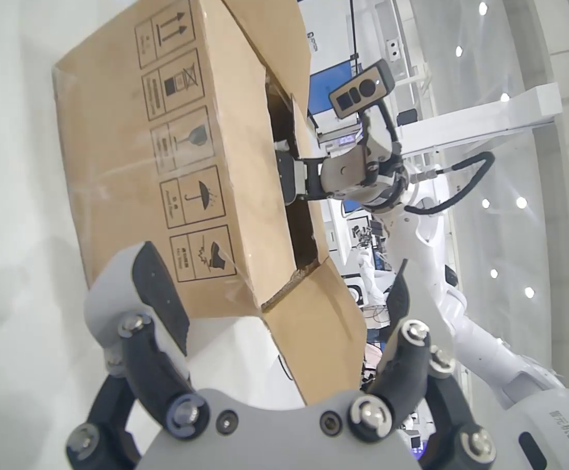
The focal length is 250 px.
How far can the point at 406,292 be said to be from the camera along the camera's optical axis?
10.1 cm

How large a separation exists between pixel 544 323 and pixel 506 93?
421.9cm

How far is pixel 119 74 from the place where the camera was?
0.583 feet

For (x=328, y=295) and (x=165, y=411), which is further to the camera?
(x=328, y=295)

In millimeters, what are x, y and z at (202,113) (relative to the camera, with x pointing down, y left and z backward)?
(-77, 52, -158)

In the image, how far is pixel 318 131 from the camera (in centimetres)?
545.1

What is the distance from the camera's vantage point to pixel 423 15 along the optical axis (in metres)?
4.778

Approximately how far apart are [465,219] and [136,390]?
22.268ft

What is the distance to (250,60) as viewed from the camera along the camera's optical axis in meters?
0.226

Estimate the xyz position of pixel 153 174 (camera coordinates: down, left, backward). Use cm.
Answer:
(-4.3, 9.3, -17.4)

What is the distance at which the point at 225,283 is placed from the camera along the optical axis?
16.1 cm

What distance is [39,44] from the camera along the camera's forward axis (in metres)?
0.199

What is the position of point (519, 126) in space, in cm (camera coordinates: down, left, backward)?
(-167.0, -358.4, -363.4)

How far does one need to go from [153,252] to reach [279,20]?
308 mm

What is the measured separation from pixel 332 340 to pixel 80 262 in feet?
0.803

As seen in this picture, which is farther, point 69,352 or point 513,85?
point 513,85

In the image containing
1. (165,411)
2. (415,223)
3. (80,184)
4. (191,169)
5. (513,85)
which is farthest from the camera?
(513,85)

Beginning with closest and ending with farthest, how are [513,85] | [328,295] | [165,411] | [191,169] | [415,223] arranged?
[165,411], [191,169], [328,295], [415,223], [513,85]

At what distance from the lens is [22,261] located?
0.166 meters

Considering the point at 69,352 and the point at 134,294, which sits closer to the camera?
the point at 134,294

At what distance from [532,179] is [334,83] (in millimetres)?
3800

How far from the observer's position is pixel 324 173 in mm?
284

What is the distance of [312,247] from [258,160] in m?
0.163
